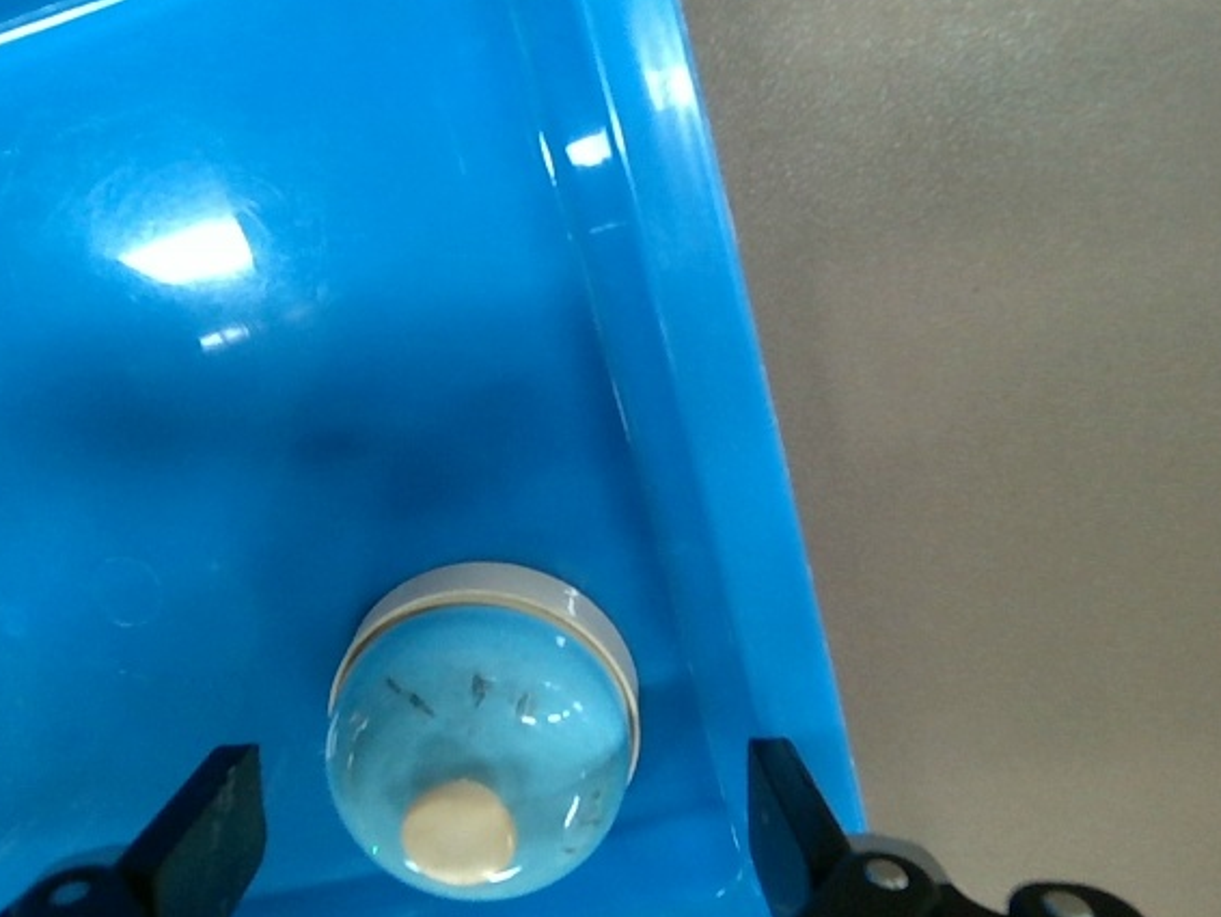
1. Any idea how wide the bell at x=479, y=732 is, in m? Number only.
0.059
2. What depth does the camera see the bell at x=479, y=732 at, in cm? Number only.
14.4
